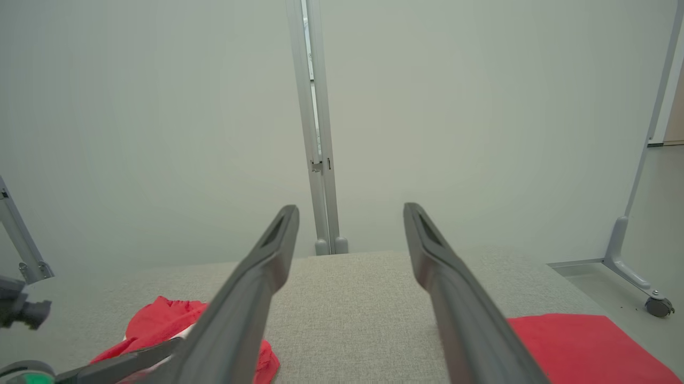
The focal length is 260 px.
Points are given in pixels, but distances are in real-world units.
The spot at pixel <212, 62> lies at a distance from the spot at pixel <383, 76> of about four hundred fifty millimetres.
The z-distance from the camera to the spot at pixel <552, 175> is seven hundred eighty-three millimetres.
The scene depth at the spot at pixel <533, 145> is seven hundred fifty-seven millimetres.
Looking through the camera, the spot at pixel <561, 125> is about seven hundred thirty-seven millimetres away.
From the lens, the spot at pixel <579, 197> is about eight hundred six millimetres away.
The real-world distance between the spot at pixel <561, 125> and the spot at pixel <533, 145> is approximately ninety-four millimetres.
